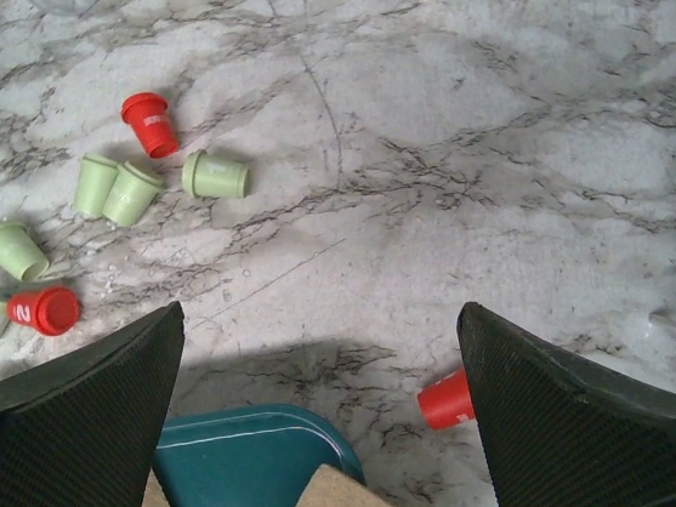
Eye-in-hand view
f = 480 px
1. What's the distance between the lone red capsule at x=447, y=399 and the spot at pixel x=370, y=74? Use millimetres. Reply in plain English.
Straight line: 243 mm.
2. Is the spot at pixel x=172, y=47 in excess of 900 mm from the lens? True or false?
False.
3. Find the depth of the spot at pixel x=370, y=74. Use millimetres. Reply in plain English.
367 mm from the camera.
